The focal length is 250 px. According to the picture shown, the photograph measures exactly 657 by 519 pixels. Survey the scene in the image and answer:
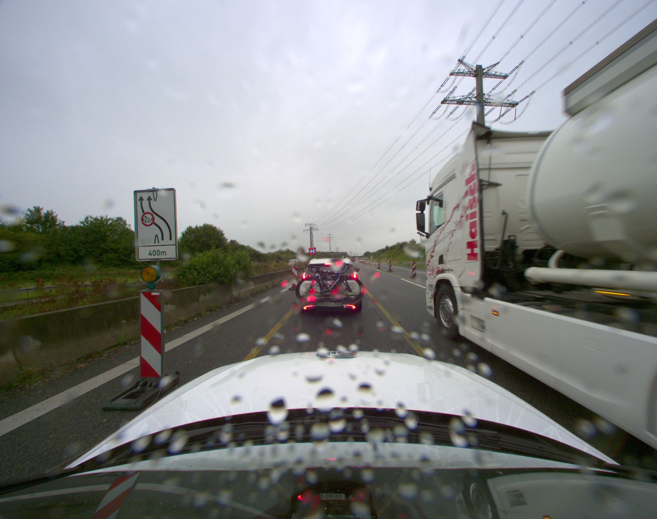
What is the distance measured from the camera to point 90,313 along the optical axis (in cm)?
417

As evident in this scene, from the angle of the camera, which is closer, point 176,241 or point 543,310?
point 543,310

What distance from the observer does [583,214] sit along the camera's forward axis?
2.07 metres

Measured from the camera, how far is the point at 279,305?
826 cm

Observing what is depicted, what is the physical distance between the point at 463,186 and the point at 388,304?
190 inches

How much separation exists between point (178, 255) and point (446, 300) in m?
7.01

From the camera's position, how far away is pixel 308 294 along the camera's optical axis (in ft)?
21.6

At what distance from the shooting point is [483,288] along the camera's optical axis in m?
3.47

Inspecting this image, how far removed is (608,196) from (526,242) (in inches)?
65.5

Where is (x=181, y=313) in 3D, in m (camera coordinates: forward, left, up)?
(3.08, 1.90, -0.68)

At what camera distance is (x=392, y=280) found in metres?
16.6

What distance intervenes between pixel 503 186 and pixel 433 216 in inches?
73.1

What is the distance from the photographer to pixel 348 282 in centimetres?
662

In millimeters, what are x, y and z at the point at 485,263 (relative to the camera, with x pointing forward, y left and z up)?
(3423, -2115, -81)

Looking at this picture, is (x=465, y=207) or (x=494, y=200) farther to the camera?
(x=465, y=207)

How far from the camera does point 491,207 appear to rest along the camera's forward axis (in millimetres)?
3252

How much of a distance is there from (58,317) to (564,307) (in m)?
7.00

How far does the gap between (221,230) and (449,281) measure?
75.0 meters

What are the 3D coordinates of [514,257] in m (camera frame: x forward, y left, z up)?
(3.33, -2.46, 0.01)

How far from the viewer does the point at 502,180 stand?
3096mm

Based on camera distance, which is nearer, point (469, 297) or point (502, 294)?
point (502, 294)

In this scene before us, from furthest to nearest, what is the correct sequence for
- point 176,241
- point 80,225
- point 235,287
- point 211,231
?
point 211,231
point 80,225
point 235,287
point 176,241

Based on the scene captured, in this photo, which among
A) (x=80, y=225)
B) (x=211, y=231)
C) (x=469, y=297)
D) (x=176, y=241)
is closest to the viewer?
(x=469, y=297)
